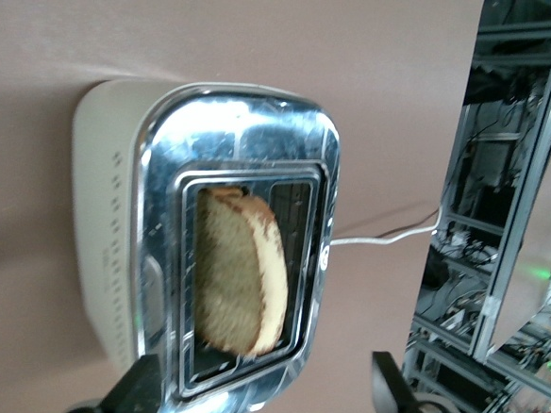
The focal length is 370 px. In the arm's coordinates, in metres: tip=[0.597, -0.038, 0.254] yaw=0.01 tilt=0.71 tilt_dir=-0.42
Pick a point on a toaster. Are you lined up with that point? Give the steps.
Toaster: at (155, 141)
Where the gripper would land if lowered straight down: (192, 288)
Error right in the picture ≈ -0.009 m
Error up in the picture ≈ 0.088 m
Picture right, in the arm's axes = (cos(yaw), sin(yaw)) = (cos(0.01), sin(0.01)) = (1.000, 0.010)
Picture up, in the arm's axes = (-sin(yaw), cos(yaw)) = (-0.010, 1.000)
Move = error right × picture right + error up × picture up = -0.009 × (1.000, 0.010) + 0.088 × (-0.010, 1.000) = (-0.010, 0.088) m
Goal = tip + move = (0.597, -0.038) + (-0.010, 0.088) = (0.587, 0.050) m
Distance to move = √((-0.010)² + 0.088²) = 0.089 m
Lined up (within 0.02 m)? 0.089 ≥ 0.02, so no
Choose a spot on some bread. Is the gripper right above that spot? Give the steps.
Bread: at (242, 291)
Where the gripper would land if lowered straight down: (192, 288)
Error right in the picture ≈ 0.022 m
Error up in the picture ≈ -0.001 m
Picture right, in the arm's axes = (cos(yaw), sin(yaw)) = (cos(0.01), sin(0.01)) = (1.000, 0.010)
Picture up, in the arm's axes = (-sin(yaw), cos(yaw)) = (-0.010, 1.000)
Move = error right × picture right + error up × picture up = 0.022 × (1.000, 0.010) + (-0.001) × (-0.010, 1.000) = (0.022, -0.001) m
Goal = tip + move = (0.597, -0.038) + (0.022, -0.001) = (0.619, -0.039) m
Distance to move = √(0.022² + (-0.001)²) = 0.022 m
Lined up (within 0.02 m)? 0.022 ≥ 0.02, so no
